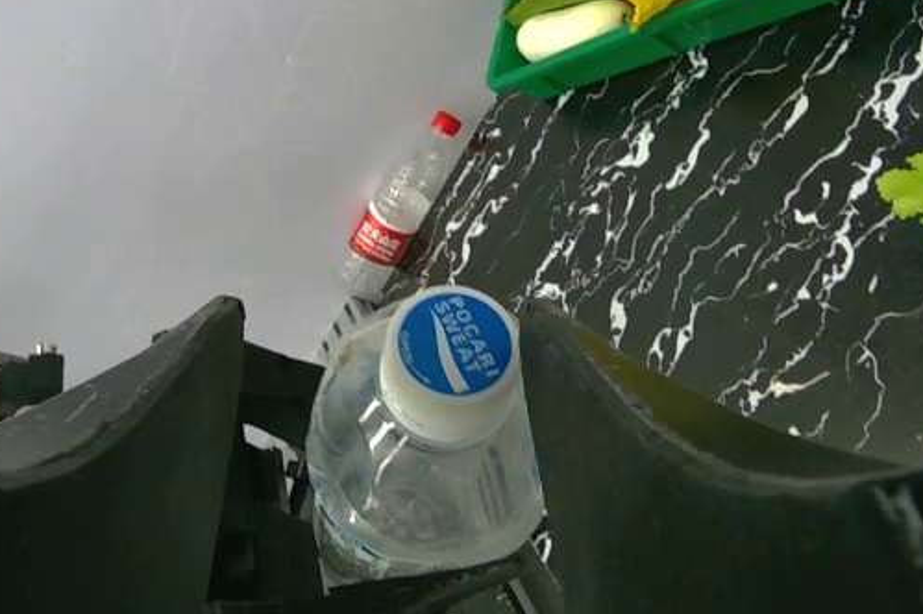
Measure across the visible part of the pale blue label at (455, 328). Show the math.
True size ≈ 2.3 cm
Opposite edges: (455, 293), (455, 394)
Apparent size = 394 - 293 = 101 px
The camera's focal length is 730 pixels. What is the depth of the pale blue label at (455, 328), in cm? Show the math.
Distance from the camera = focal length × true size / apparent size = 730 × 2.3 / 101 = 16.6 cm
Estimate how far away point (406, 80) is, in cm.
80.9
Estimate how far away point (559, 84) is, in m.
0.68
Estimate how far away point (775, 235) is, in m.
0.47
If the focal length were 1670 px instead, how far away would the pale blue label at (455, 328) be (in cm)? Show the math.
Distance from the camera = focal length × true size / apparent size = 1670 × 2.3 / 101 = 38.0 cm
